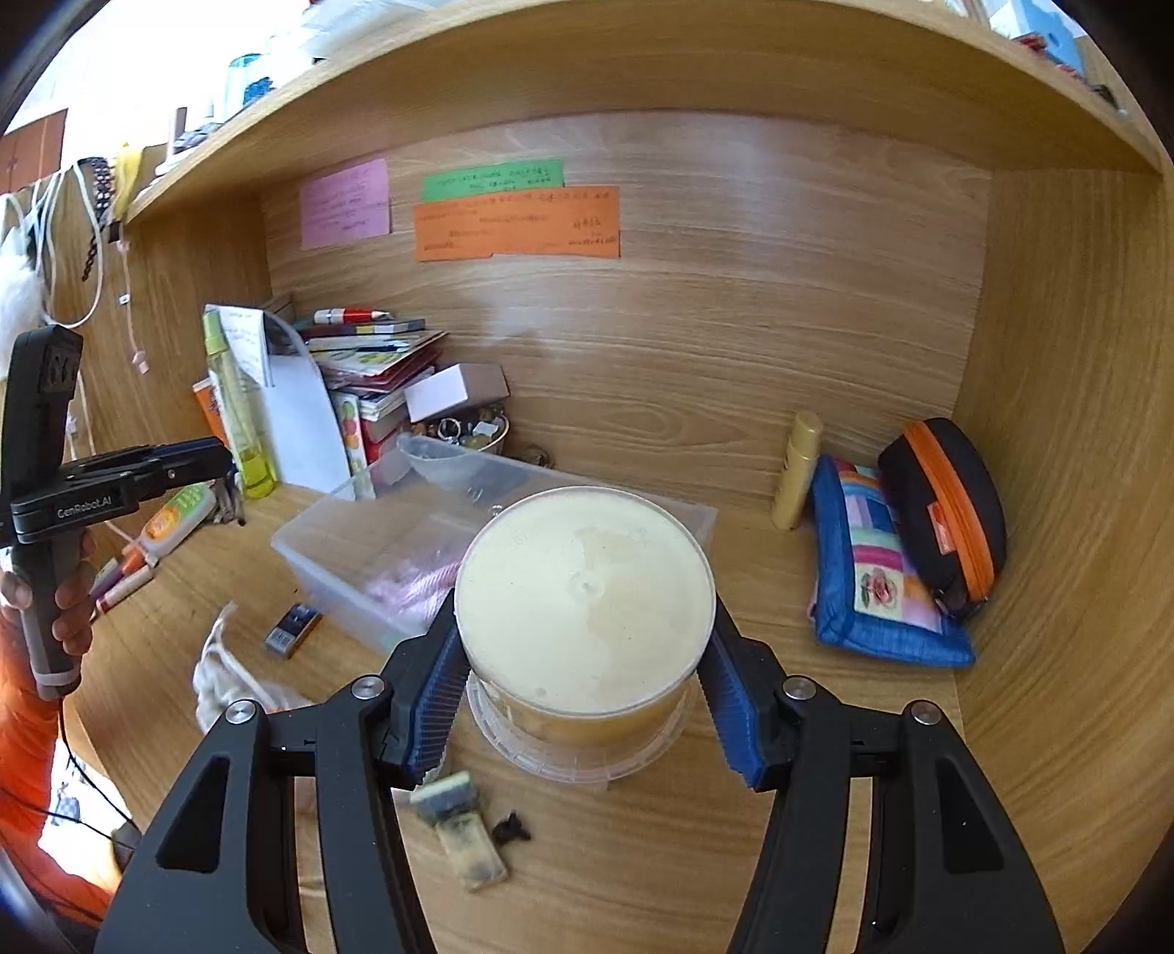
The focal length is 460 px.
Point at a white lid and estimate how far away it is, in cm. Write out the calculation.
Pixel: (585, 591)
Endpoints: (456, 601), (715, 601)
Apparent span = 715 - 456 = 259 px
Physical span: about 5.3 cm
Distance = focal length * physical span / apparent span = 460 * 5.3 / 259 = 9.4 cm
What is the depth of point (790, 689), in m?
0.07
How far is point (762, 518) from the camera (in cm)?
39.3
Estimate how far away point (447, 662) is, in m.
0.08
